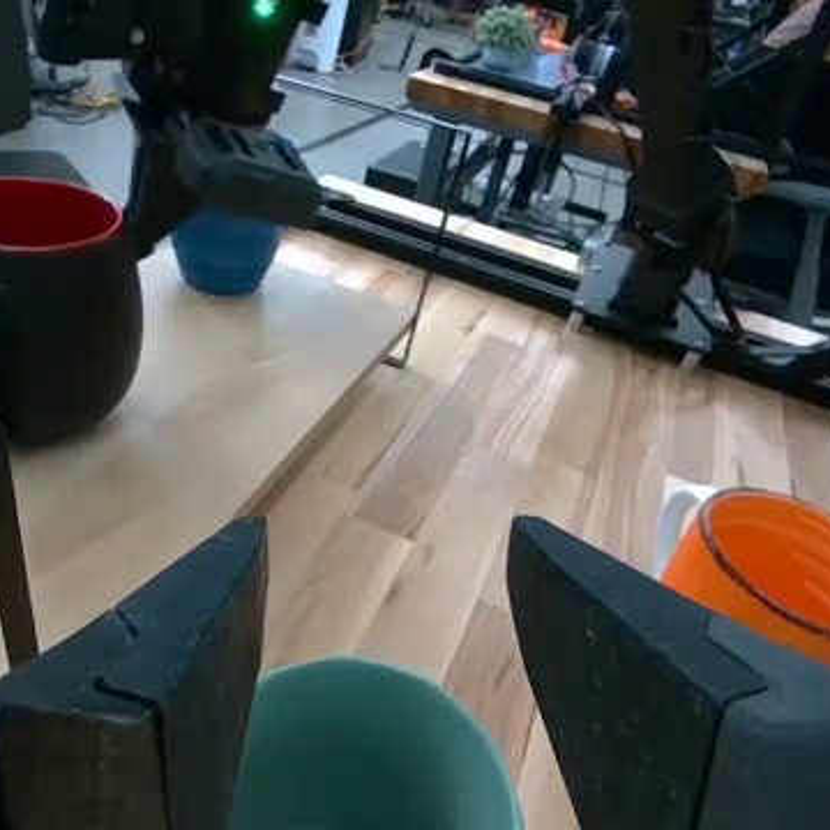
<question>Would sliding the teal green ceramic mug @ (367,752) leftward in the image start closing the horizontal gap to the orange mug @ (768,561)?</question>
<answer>no</answer>
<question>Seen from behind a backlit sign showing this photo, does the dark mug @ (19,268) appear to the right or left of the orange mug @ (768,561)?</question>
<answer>right</answer>
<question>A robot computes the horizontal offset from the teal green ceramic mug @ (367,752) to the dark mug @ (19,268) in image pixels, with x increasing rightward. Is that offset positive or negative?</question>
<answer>negative</answer>
